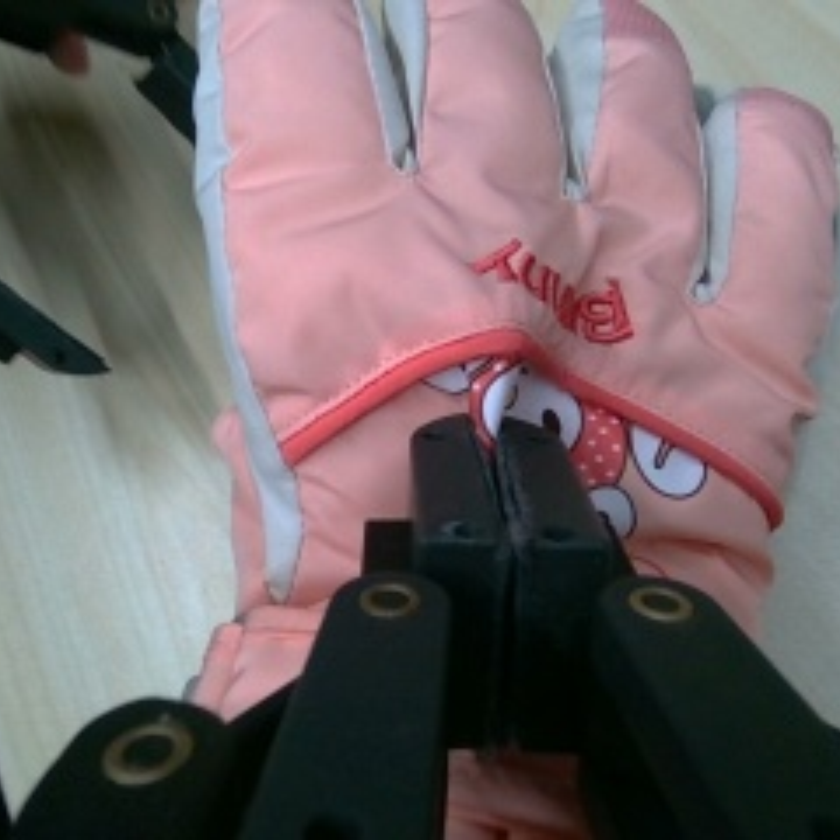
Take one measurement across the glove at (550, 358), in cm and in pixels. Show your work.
Physical size: about 9.0 cm
Endpoints: (227, 357), (805, 360)
Apparent size = sqrt((805 - 227)^2 + (360 - 357)^2) = 578 px
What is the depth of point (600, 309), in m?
0.114
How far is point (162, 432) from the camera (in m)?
0.210
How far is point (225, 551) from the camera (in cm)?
19.3
